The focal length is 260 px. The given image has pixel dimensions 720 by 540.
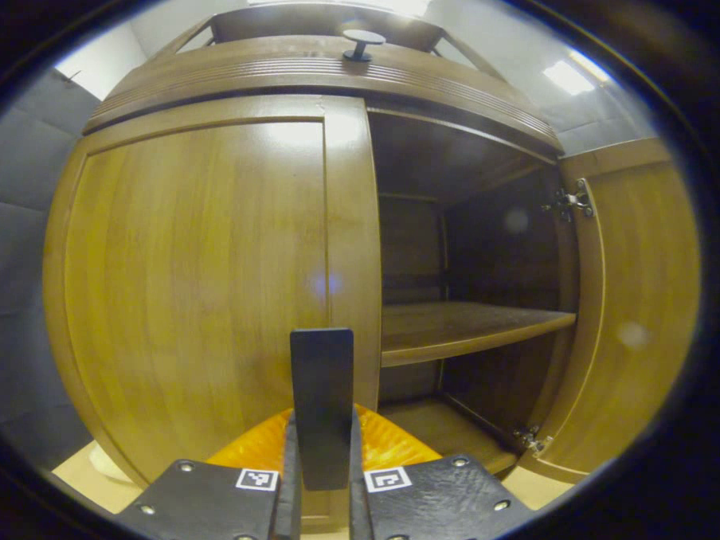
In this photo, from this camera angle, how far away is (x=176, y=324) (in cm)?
14.8

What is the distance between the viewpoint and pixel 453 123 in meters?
0.254

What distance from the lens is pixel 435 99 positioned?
230 mm

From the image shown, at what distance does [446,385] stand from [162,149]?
731 mm

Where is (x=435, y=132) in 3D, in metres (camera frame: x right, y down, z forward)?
(0.106, -0.199, 0.277)

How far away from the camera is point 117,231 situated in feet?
0.440

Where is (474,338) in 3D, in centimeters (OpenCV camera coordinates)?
(9.9, 6.3, 19.3)

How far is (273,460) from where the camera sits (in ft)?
0.250

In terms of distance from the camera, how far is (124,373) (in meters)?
0.128

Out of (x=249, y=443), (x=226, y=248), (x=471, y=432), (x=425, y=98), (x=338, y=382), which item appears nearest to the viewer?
(x=249, y=443)

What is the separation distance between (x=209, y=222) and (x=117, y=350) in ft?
0.490

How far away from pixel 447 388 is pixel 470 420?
5.17 inches

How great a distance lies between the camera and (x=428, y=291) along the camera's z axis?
1.930 ft

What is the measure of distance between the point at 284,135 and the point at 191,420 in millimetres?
290

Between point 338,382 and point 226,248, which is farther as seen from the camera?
point 226,248

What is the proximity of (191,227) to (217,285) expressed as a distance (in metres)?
0.055

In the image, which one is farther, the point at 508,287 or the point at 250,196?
the point at 508,287

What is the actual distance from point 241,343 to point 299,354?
0.221 ft

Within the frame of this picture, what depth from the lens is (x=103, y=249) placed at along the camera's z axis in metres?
0.128

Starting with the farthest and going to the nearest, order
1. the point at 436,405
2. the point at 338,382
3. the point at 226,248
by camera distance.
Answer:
the point at 436,405, the point at 226,248, the point at 338,382

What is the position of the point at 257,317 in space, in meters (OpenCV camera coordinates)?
(-0.072, 0.038, 0.167)

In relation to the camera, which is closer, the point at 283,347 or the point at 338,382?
the point at 338,382

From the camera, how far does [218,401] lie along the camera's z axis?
0.501ft
